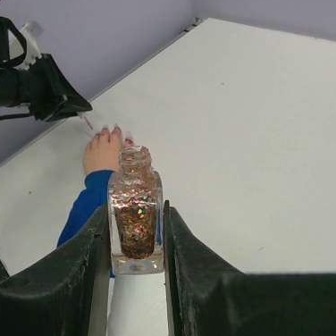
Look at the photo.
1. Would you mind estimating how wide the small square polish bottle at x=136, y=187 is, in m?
0.019 m
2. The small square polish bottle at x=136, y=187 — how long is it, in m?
0.048 m
